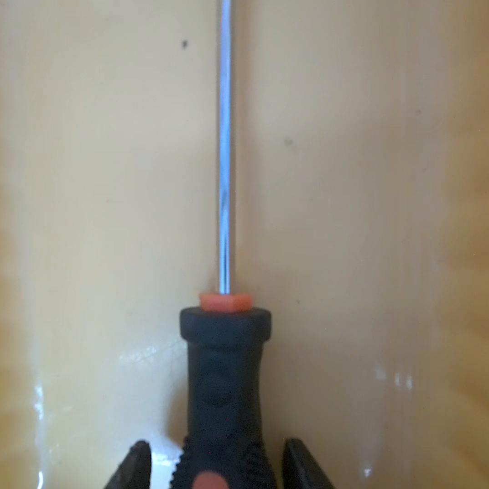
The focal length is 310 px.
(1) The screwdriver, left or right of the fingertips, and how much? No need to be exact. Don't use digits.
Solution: two millimetres to the right
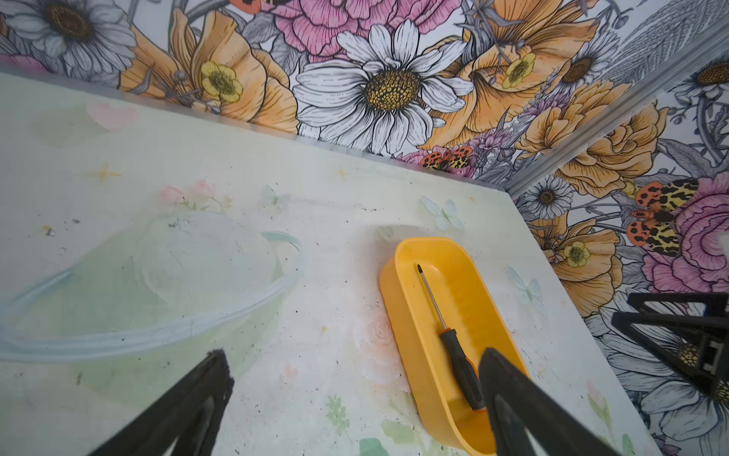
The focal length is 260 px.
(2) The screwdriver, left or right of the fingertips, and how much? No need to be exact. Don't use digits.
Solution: one hundred forty-nine millimetres to the right
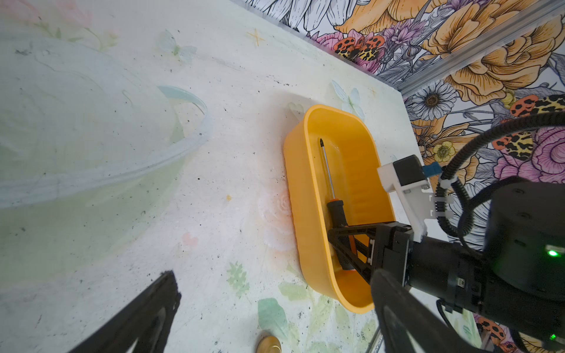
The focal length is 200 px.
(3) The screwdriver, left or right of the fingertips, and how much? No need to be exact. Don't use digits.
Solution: ninety-eight millimetres to the right
